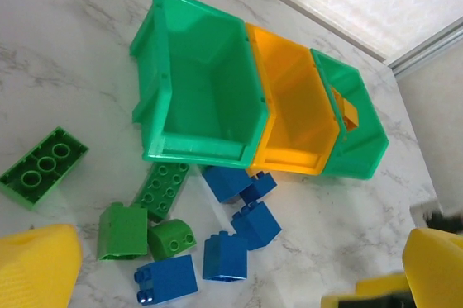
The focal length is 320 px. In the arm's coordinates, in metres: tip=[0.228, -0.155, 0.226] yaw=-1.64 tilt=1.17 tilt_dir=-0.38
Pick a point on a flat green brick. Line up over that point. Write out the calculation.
Flat green brick: at (41, 168)
Going straight down, the gripper lands at: (73, 299)
Offset right in the picture ~ -0.052 m
Offset up in the picture ~ 0.092 m
Picture right, in the arm's axes = (cos(yaw), sin(yaw)) = (cos(-1.64), sin(-1.64)) = (-0.069, -0.998)
Picture up, in the arm's axes = (-sin(yaw), cos(yaw)) = (0.998, -0.069)
Move = offset right * picture right + offset up * picture up = -0.052 * (-0.069, -0.998) + 0.092 * (0.998, -0.069) = (0.095, 0.046) m
New position = tip + move = (0.228, -0.155) + (0.095, 0.046) = (0.323, -0.109) m
Length of the move = sqrt(0.095**2 + 0.046**2) = 0.106 m
Lined up already (within 0.02 m)? 0.106 >= 0.02, so no
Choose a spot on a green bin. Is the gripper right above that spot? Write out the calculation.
Green bin: at (198, 87)
Going straight down, the gripper lands at: (73, 299)
Offset right in the picture ~ 0.082 m
Offset up in the picture ~ 0.252 m
Picture right, in the arm's axes = (cos(yaw), sin(yaw)) = (cos(-1.64), sin(-1.64)) = (-0.069, -0.998)
Picture up, in the arm's axes = (-sin(yaw), cos(yaw)) = (0.998, -0.069)
Move = offset right * picture right + offset up * picture up = 0.082 * (-0.069, -0.998) + 0.252 * (0.998, -0.069) = (0.246, -0.099) m
New position = tip + move = (0.228, -0.155) + (0.246, -0.099) = (0.474, -0.254) m
Length of the move = sqrt(0.246**2 + (-0.099)**2) = 0.265 m
Lined up (within 0.02 m)? 0.265 >= 0.02, so no
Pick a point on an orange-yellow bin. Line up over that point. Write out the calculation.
Orange-yellow bin: at (294, 116)
Going straight down, the gripper lands at: (73, 299)
Offset right in the picture ~ 0.226 m
Offset up in the picture ~ 0.255 m
Picture right, in the arm's axes = (cos(yaw), sin(yaw)) = (cos(-1.64), sin(-1.64)) = (-0.069, -0.998)
Picture up, in the arm's axes = (-sin(yaw), cos(yaw)) = (0.998, -0.069)
Move = offset right * picture right + offset up * picture up = 0.226 * (-0.069, -0.998) + 0.255 * (0.998, -0.069) = (0.239, -0.243) m
New position = tip + move = (0.228, -0.155) + (0.239, -0.243) = (0.467, -0.398) m
Length of the move = sqrt(0.239**2 + (-0.243)**2) = 0.341 m
Lined up already (within 0.02 m)? 0.341 >= 0.02, so no
